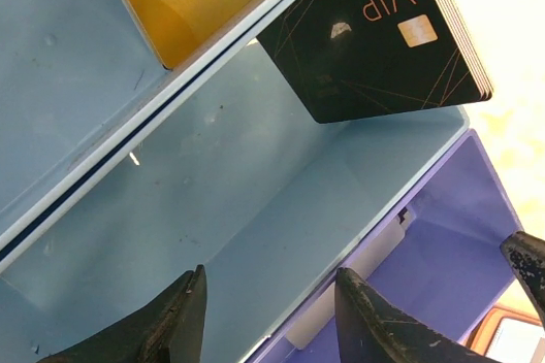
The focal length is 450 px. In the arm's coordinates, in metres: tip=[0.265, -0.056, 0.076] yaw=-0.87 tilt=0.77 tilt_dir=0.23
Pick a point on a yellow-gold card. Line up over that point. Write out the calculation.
Yellow-gold card: at (183, 5)
Where the gripper would land: (215, 240)
Offset right in the picture: about -0.018 m
Offset up in the picture: about 0.090 m
Picture right, in the arm's axes = (cos(yaw), sin(yaw)) = (cos(-0.87), sin(-0.87)) = (0.645, -0.764)
Picture up, in the arm's axes = (-sin(yaw), cos(yaw)) = (0.764, 0.645)
Move = offset right * picture right + offset up * picture up = -0.018 * (0.645, -0.764) + 0.090 * (0.764, 0.645) = (0.057, 0.072) m
New position = tip + move = (0.265, -0.056) + (0.057, 0.072) = (0.322, 0.016) m
Length of the move = sqrt(0.057^2 + 0.072^2) = 0.092 m
Lined up to begin with (within 0.02 m)? 0.092 >= 0.02, so no
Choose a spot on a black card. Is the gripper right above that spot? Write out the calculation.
Black card: at (359, 45)
Where the gripper would land: (215, 240)
Offset right in the picture: about 0.035 m
Offset up in the picture: about 0.078 m
Picture right, in the arm's axes = (cos(yaw), sin(yaw)) = (cos(-0.87), sin(-0.87)) = (0.645, -0.764)
Picture up, in the arm's axes = (-sin(yaw), cos(yaw)) = (0.764, 0.645)
Move = offset right * picture right + offset up * picture up = 0.035 * (0.645, -0.764) + 0.078 * (0.764, 0.645) = (0.082, 0.024) m
New position = tip + move = (0.265, -0.056) + (0.082, 0.024) = (0.347, -0.032) m
Length of the move = sqrt(0.082^2 + 0.024^2) = 0.085 m
Lined up (within 0.02 m)? 0.085 >= 0.02, so no
